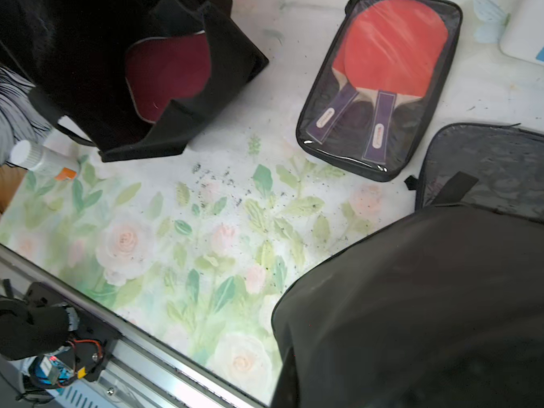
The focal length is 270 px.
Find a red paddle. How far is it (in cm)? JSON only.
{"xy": [396, 34], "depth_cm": 41.4}
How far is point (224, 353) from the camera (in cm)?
36.8
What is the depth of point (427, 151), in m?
0.361
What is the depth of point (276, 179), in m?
0.413
